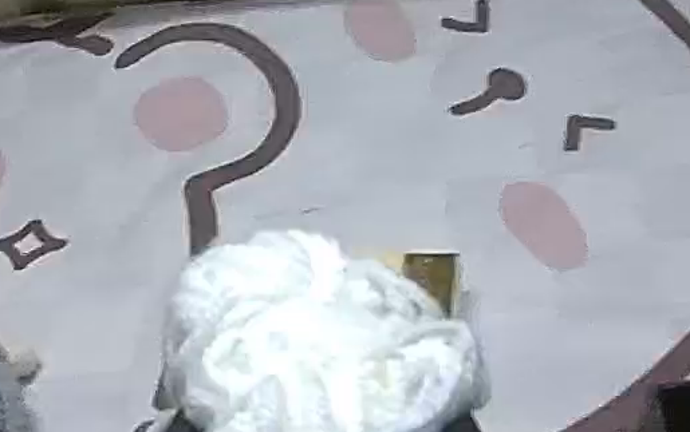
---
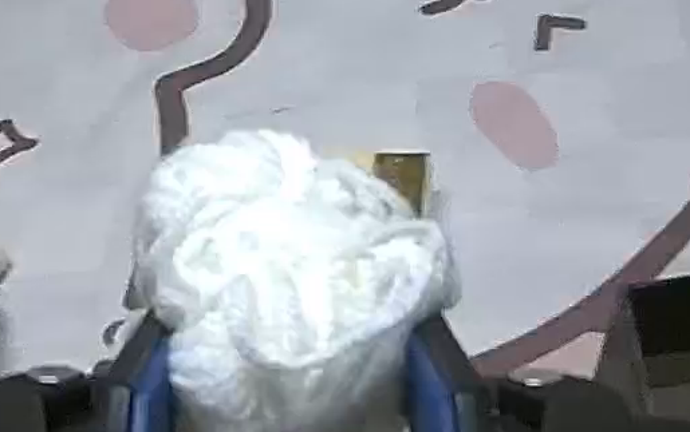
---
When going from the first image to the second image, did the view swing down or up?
down
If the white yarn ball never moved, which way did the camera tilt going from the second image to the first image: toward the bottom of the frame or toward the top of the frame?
toward the top of the frame
